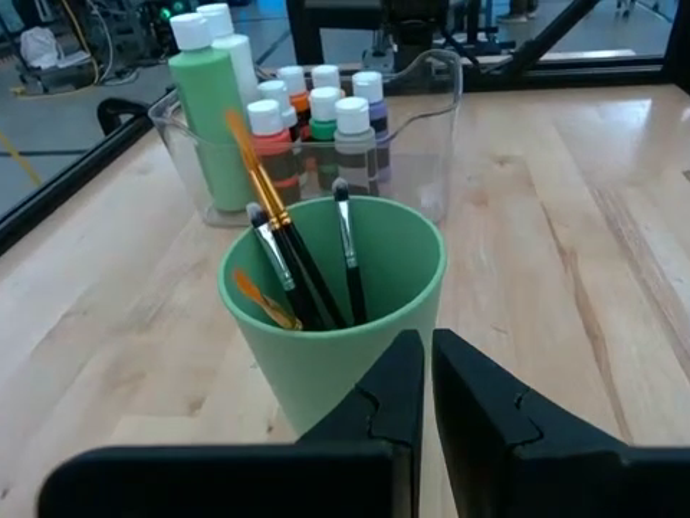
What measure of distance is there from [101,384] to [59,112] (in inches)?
152.92

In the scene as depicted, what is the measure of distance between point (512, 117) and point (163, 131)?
1.344 feet

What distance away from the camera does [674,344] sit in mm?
274

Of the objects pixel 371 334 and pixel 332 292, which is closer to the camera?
pixel 371 334

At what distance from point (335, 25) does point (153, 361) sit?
36.69 inches

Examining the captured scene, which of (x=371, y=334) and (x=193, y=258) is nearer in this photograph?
(x=371, y=334)

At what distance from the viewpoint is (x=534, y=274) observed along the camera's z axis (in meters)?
0.34

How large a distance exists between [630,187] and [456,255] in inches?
7.62

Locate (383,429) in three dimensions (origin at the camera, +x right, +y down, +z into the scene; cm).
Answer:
(0.5, 2.3, 6.1)

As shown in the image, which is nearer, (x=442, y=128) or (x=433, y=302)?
(x=433, y=302)

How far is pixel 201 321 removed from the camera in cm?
34.5

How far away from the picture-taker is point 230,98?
398 mm

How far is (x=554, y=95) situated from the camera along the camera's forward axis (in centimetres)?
61.6

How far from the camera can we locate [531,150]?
0.50 meters

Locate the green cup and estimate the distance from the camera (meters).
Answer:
(321, 369), 0.159 meters

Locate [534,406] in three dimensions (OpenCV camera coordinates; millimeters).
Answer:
(28, 22, 66)

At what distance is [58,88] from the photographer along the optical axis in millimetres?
4036

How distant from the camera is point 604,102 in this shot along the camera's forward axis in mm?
581
